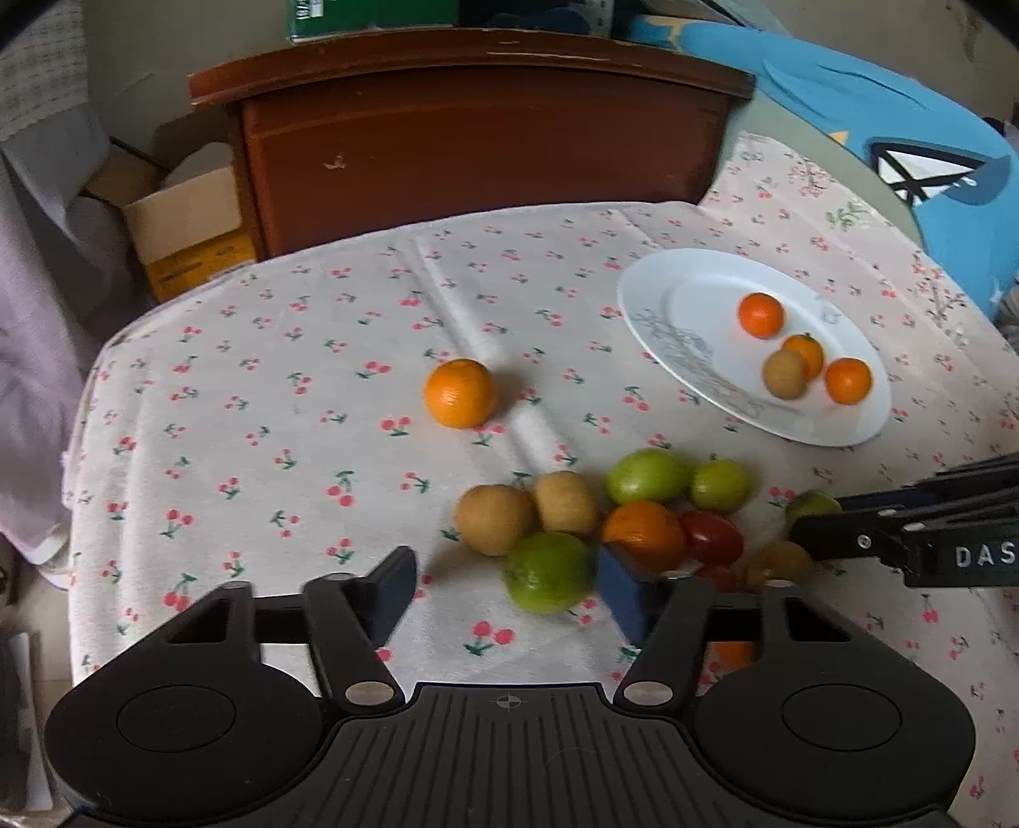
the lone orange at (460, 392) width, estimated - 3.4 centimetres
the cardboard box at (185, 223)/the green lime at (549, 571) closer to camera - The green lime
the brown wooden cabinet at (484, 127) depth from viewpoint - 31.2 centimetres
camera range to the white plate at (688, 286) - 31.7 centimetres
the lone orange at (460, 392) distance from lens - 20.8 centimetres
